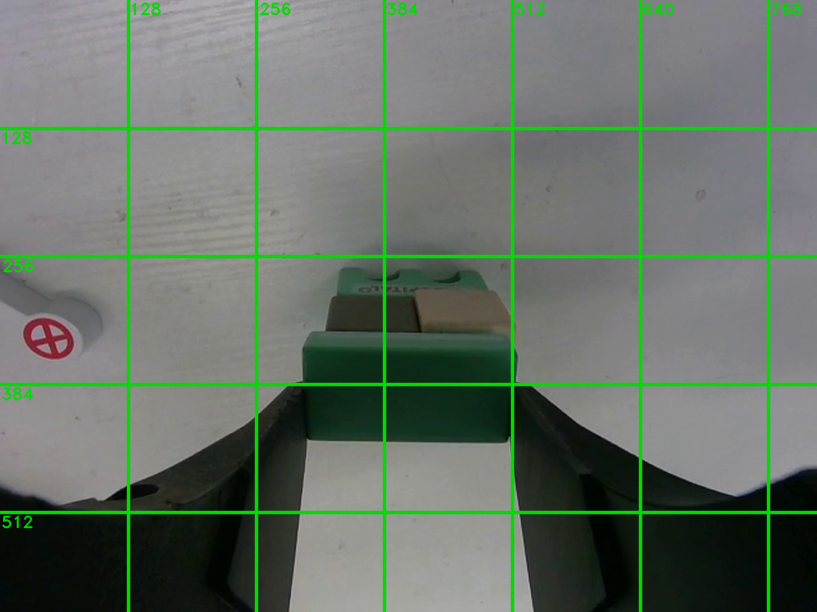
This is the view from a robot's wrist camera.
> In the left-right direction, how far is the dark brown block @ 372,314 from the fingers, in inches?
left by 0.5 in
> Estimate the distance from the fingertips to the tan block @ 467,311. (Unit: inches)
1.1 in
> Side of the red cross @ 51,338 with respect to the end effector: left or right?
left
